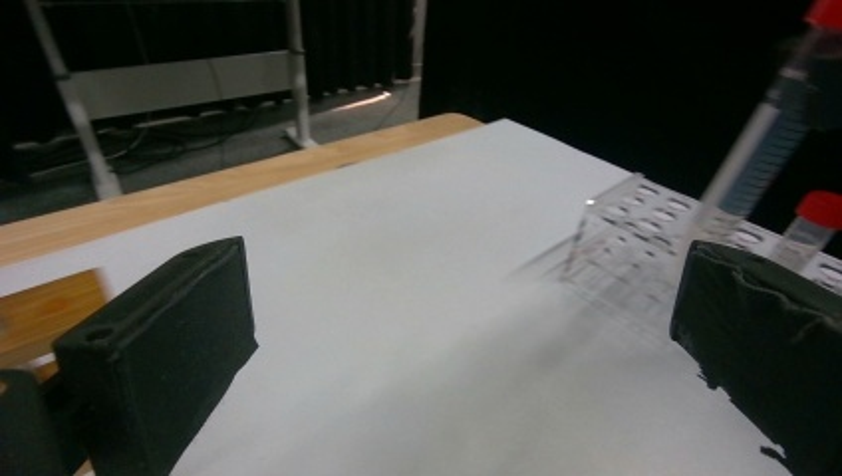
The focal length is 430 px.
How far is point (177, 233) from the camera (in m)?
0.353
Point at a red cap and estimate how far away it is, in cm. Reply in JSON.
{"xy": [819, 207], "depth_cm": 21.2}
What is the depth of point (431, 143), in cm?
53.3
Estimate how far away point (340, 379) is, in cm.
25.4
